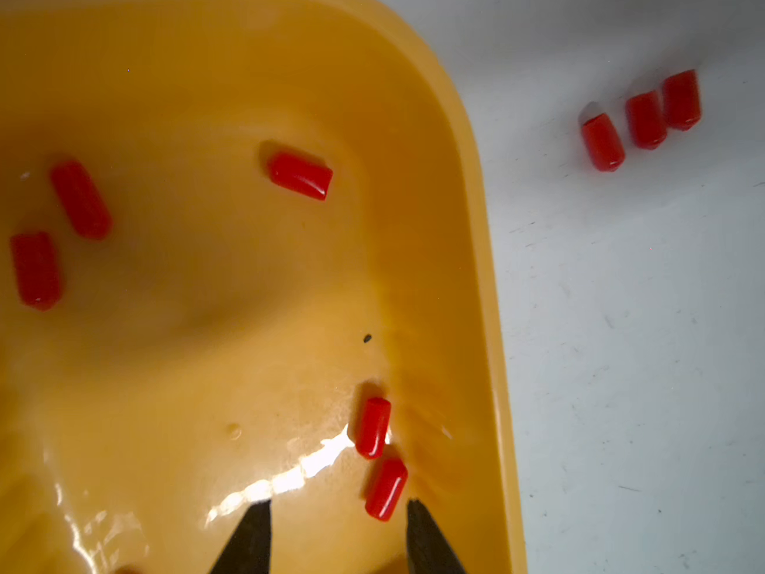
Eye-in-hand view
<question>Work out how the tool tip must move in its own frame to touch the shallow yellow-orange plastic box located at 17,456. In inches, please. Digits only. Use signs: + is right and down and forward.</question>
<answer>[-4.4, 0.8, 1.5]</answer>
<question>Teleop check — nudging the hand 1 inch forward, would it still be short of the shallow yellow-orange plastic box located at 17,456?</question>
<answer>Yes</answer>
